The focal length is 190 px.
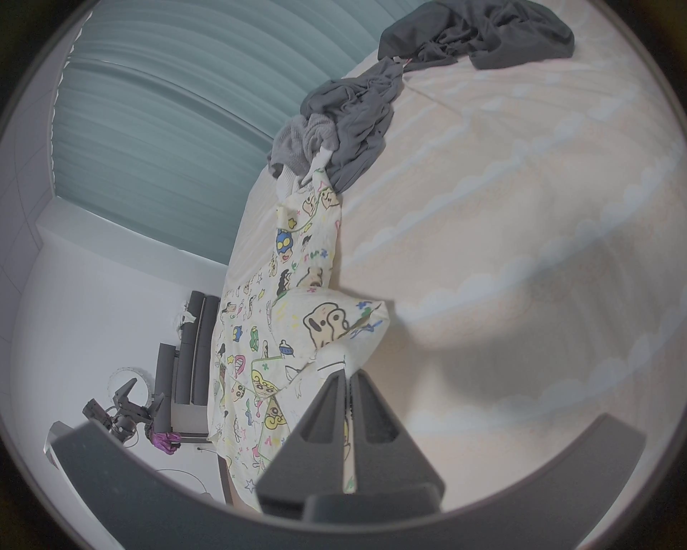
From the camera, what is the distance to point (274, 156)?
28.3 cm

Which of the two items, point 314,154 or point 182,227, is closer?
point 314,154

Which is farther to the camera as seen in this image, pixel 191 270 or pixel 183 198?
pixel 191 270

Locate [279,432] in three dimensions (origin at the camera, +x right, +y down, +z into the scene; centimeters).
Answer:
(-8.0, 19.9, 18.4)

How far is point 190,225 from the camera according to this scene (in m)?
1.57

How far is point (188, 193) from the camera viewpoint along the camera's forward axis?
4.197 feet

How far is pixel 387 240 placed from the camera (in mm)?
168

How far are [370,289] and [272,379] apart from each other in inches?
7.03

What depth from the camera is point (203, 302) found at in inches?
69.80

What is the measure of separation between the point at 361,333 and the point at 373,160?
21.9 centimetres

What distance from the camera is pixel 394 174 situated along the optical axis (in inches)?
7.44

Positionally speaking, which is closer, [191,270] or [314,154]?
[314,154]

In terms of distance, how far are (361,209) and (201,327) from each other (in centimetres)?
219.0

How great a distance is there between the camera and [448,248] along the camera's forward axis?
12.3 cm

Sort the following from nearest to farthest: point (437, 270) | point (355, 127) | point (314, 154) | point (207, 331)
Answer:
point (437, 270)
point (355, 127)
point (314, 154)
point (207, 331)

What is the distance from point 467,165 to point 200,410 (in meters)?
2.41

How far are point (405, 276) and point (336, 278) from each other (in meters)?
0.08

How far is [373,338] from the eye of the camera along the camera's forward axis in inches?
4.53

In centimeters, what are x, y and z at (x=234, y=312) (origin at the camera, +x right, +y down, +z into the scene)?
(-30.0, 10.2, 46.2)

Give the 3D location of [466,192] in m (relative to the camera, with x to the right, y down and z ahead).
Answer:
(0.098, -0.066, 0.123)

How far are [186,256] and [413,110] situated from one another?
2519 millimetres

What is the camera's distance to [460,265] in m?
0.11

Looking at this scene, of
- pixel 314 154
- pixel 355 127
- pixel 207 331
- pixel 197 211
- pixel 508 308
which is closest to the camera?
pixel 508 308
